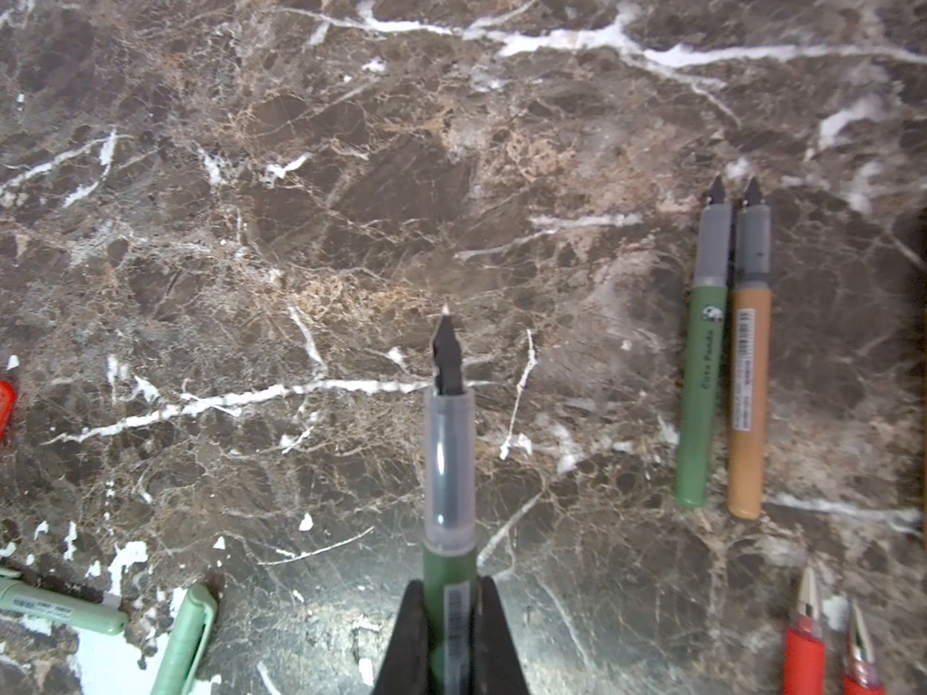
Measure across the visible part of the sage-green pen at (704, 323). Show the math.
Actual size ≈ 12.3 cm
Edge pixels: (686, 506), (720, 177)
Size in the image = √((720 − 686)² + (506 − 177)²) = 331 px
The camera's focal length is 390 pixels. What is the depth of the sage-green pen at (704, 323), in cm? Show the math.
Depth = focal length × actual size ÷ size in the image = 390 × 12.3 ÷ 331 = 14.5 cm
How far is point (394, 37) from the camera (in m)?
0.206
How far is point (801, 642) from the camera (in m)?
0.137
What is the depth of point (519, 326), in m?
0.178
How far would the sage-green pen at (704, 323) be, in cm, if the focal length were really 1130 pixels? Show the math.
Depth = focal length × actual size ÷ size in the image = 1130 × 12.3 ÷ 331 = 42.0 cm
